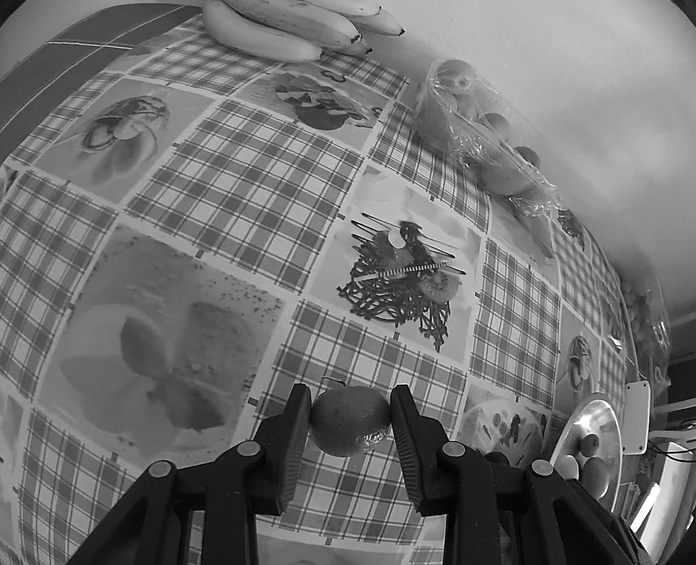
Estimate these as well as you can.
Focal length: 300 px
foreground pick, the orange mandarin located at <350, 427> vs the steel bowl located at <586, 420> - the orange mandarin
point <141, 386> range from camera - 11.7 cm
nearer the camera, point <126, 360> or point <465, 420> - point <126, 360>
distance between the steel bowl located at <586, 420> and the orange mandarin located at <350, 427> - 30.1 cm
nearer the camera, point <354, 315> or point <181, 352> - point <181, 352>
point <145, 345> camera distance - 12.5 cm
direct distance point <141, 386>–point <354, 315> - 12.5 cm
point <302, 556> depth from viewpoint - 11.0 cm
